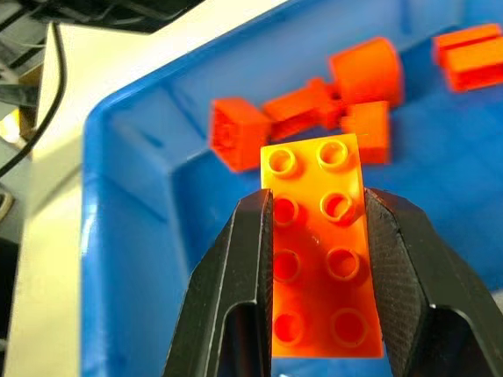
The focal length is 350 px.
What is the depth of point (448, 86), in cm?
18.7
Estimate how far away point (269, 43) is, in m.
0.196
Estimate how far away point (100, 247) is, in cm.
13.6
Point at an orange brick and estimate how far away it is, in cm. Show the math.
Location: (320, 265)
Endpoints: (314, 138), (328, 358)
Size in the image = √((328 - 314)² + (358 - 138)²) = 220 px
Real size ≈ 5.9 cm
Depth = focal length × real size / size in the image = 350 × 5.9 / 220 = 9.4 cm
